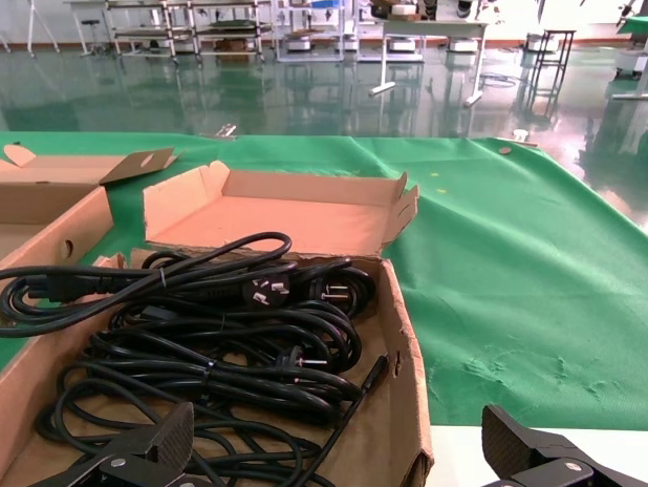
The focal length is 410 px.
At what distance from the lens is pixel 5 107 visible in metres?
3.684

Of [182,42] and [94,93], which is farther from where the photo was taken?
[182,42]

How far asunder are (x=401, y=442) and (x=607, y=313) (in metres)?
0.242

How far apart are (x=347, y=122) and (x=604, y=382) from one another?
3.068 metres

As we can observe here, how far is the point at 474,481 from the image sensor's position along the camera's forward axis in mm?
229

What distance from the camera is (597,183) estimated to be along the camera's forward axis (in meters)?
2.258

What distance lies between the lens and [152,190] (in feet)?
1.386

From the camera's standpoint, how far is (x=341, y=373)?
0.298 metres

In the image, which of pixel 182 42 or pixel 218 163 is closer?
pixel 218 163

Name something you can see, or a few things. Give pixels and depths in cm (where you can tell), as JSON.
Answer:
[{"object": "cords", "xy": [209, 351]}, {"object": "box wall", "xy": [407, 360], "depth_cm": 24.3}]

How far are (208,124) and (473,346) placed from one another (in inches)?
128.72

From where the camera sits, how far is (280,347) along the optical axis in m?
0.297

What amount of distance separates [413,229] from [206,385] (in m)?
0.291

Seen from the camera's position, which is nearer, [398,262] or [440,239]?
[398,262]

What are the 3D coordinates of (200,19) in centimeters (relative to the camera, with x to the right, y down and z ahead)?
(-158.8, -288.7, 527.2)

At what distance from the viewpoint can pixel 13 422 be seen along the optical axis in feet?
0.805

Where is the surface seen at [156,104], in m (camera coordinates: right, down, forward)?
(-1.527, -1.269, 3.740)

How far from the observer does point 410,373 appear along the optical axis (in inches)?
9.07
